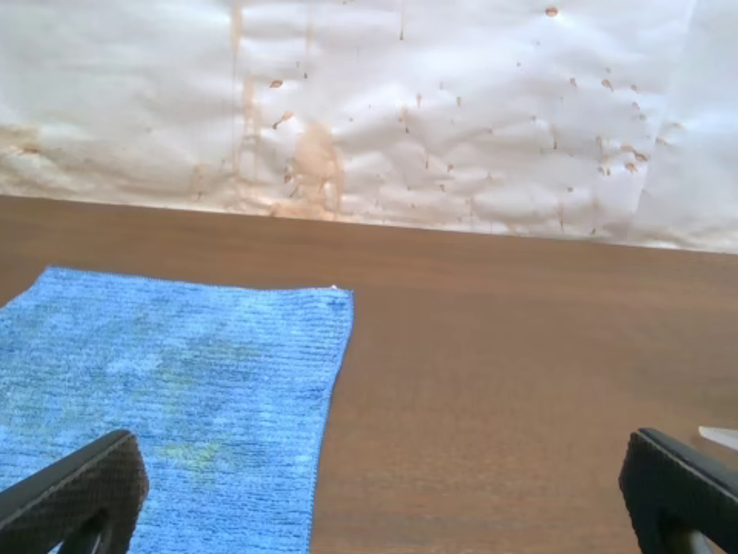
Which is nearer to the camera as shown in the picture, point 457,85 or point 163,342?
point 163,342

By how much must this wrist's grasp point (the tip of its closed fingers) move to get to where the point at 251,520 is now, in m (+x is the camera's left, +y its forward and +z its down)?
(0.064, 0.170, 0.095)

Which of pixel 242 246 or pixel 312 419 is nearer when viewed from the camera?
pixel 312 419

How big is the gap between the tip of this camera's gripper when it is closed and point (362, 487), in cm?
21.3

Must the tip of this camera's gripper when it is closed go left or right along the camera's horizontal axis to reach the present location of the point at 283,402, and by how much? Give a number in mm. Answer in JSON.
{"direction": "left", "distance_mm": 59}

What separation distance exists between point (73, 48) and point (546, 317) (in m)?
0.59

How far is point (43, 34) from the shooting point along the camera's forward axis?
556 millimetres

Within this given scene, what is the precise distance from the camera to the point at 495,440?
32.9 cm

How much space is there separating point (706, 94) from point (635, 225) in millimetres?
159

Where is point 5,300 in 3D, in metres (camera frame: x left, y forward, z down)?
(0.316, 0.432, 0.021)

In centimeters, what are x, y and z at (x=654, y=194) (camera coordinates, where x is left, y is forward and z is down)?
(-34.3, 59.4, -9.9)

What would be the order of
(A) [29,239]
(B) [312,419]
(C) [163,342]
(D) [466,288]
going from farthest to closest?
(A) [29,239]
(D) [466,288]
(C) [163,342]
(B) [312,419]

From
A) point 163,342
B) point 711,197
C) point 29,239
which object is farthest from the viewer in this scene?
point 711,197

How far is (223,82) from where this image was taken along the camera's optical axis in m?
0.57

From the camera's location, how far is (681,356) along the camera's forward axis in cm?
42.4

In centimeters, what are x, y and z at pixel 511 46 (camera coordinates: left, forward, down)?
(-15.3, 53.5, -24.8)

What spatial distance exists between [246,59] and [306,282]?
26.5 cm

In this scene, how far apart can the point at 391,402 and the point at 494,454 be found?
0.08m

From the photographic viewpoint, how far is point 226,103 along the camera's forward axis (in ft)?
1.89

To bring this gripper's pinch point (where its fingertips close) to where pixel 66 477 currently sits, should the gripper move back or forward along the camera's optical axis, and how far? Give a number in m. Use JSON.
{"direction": "back", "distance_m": 0.017}

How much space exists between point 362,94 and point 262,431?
15.65 inches

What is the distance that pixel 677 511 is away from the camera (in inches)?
2.92

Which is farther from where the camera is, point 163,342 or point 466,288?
point 466,288

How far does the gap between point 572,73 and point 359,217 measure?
29.3cm

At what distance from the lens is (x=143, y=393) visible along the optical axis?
34.4 centimetres

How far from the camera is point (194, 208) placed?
63.8 cm

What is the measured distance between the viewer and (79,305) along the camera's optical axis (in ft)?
1.41
